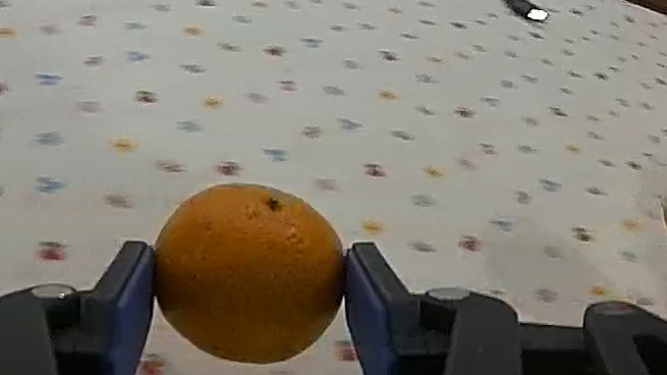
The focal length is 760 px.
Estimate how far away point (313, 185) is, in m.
0.27
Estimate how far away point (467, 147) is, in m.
0.31
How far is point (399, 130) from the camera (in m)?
0.31
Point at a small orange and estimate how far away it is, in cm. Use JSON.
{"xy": [247, 262], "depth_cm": 14.3}
